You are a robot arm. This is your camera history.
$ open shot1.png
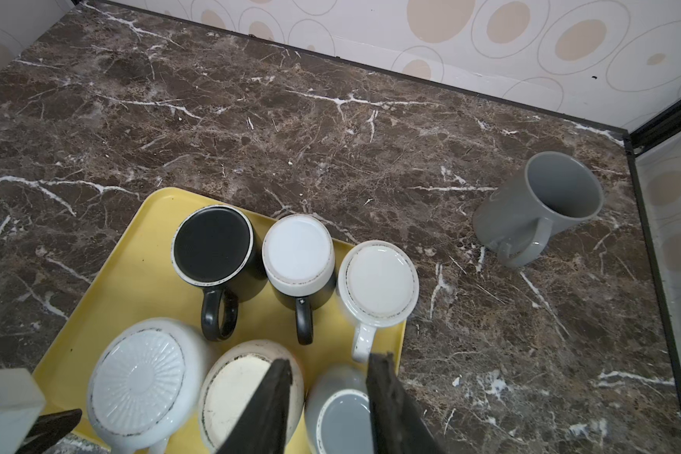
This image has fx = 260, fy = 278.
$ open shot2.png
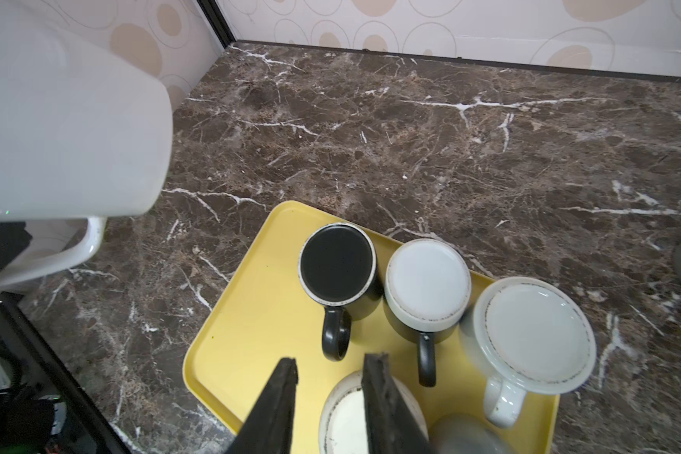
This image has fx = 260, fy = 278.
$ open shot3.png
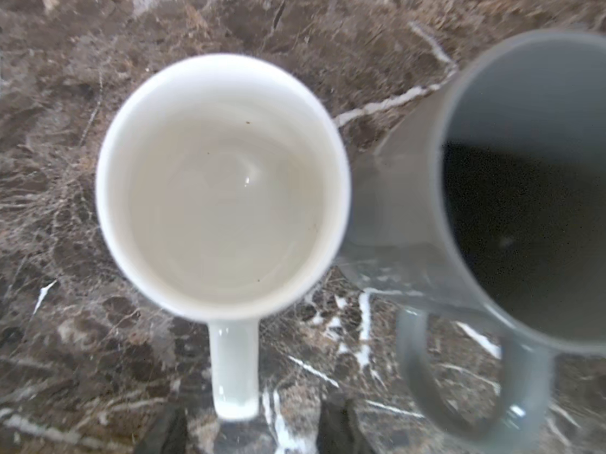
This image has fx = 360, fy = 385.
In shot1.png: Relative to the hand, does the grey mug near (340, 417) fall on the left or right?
Right.
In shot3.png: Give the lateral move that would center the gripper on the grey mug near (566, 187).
116 millimetres to the right.
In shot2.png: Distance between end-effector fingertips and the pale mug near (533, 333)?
Roughly 197 millimetres.
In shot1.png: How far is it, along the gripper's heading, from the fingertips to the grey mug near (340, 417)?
Roughly 52 millimetres.
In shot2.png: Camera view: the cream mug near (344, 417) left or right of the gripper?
Right.
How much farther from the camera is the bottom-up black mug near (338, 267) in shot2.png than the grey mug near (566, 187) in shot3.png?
120 millimetres.
